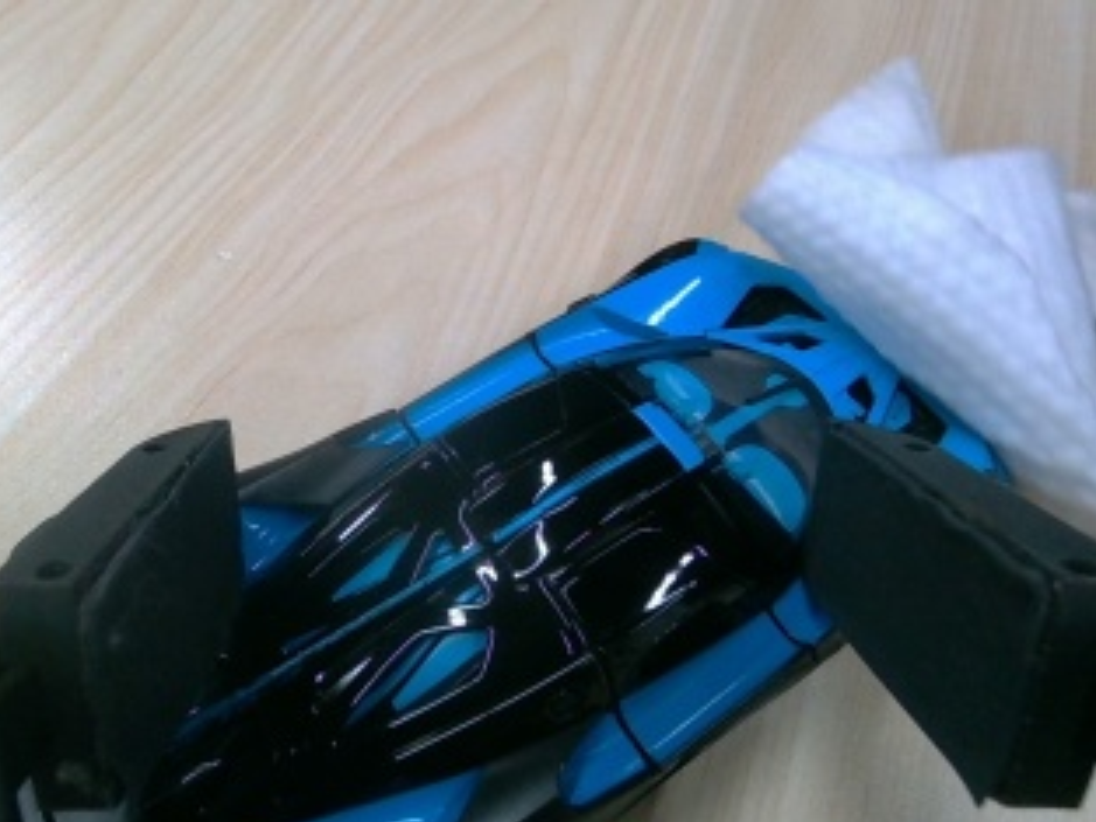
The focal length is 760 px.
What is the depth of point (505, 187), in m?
0.181
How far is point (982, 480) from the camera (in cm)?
7.2
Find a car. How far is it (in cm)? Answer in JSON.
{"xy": [530, 610], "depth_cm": 8.9}
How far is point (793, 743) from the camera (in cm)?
11.2
